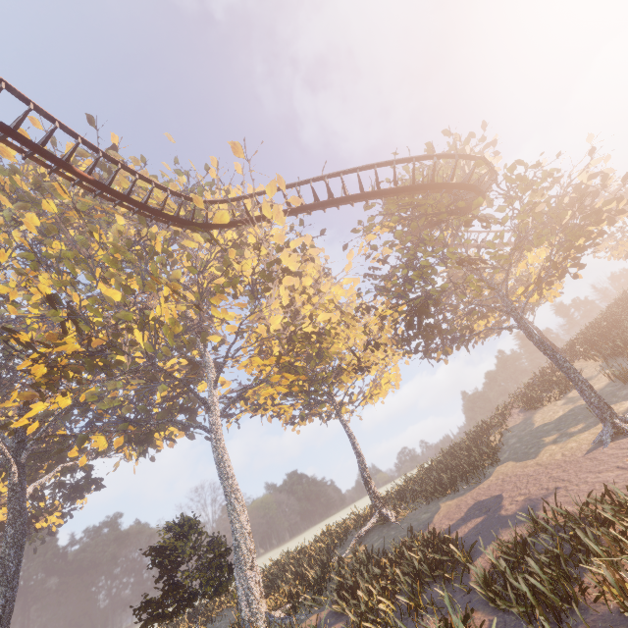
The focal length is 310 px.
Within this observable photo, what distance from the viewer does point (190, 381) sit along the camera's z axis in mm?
24484

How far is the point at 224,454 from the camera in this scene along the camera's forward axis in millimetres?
19938

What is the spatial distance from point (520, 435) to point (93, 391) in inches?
1099

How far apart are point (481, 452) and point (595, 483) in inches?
480

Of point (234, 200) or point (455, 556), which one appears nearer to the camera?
point (455, 556)

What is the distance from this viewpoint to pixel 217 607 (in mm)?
22359

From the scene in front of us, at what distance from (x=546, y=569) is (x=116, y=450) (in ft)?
102

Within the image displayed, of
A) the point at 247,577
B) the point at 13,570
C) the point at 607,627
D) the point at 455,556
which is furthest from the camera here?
the point at 13,570

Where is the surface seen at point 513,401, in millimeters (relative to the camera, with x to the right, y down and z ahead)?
(18979, 8347, 29844)

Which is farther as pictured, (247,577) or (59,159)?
(247,577)

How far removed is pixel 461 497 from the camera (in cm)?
1838

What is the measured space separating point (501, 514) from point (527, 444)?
847 centimetres

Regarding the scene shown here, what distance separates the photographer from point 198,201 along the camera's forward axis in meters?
17.3

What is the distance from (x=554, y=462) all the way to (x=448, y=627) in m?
11.7

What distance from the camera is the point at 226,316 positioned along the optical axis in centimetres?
2031

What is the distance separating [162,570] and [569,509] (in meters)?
19.2

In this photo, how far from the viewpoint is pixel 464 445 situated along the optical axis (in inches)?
990

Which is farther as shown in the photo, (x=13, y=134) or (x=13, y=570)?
(x=13, y=570)

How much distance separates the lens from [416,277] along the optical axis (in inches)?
662

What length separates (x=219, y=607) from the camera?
21938 mm

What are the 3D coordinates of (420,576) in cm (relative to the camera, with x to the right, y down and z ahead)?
(397, 978, 1170)

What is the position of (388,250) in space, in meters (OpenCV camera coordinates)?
(5.49, -4.69, 23.27)

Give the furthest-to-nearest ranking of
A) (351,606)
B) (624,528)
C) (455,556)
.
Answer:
(351,606) → (455,556) → (624,528)
